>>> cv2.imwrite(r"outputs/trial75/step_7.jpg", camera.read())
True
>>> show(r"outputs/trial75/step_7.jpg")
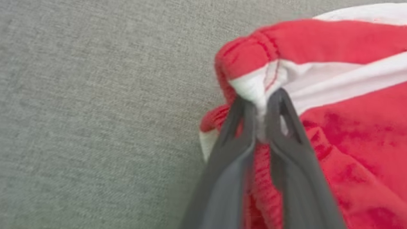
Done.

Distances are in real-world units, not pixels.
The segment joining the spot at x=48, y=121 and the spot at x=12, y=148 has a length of 1.5 centimetres.
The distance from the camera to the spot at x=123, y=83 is 15.3 centimetres.
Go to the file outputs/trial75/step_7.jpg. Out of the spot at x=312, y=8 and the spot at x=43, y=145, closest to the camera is the spot at x=43, y=145.
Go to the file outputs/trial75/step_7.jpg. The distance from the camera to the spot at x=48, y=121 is 13.9 centimetres.
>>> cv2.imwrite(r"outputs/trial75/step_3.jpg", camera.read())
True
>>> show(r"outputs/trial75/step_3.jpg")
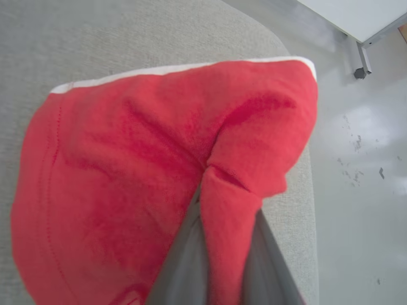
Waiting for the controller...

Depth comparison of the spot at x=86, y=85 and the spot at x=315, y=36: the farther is the spot at x=315, y=36.
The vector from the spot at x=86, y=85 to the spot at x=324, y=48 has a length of 116.2 centimetres.
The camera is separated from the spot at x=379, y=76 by 112.9 centimetres.
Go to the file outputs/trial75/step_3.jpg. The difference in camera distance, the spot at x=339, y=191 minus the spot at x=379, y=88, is -35.1 centimetres.
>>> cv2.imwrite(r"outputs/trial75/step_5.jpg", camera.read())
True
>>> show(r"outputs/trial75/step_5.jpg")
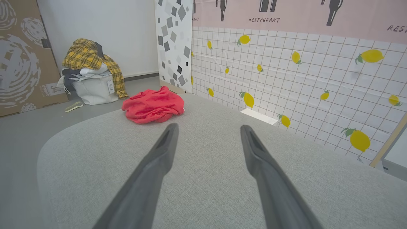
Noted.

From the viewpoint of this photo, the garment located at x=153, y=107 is 42.5 centimetres away.
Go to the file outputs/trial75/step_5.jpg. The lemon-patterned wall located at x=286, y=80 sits 83.6 centimetres from the camera.
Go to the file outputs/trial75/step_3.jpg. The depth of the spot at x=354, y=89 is 97.7 centimetres.
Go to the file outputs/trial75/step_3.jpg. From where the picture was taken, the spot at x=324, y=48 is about 98.3 centimetres away.
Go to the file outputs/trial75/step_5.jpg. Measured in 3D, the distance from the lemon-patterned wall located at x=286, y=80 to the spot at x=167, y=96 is 67.6 centimetres.
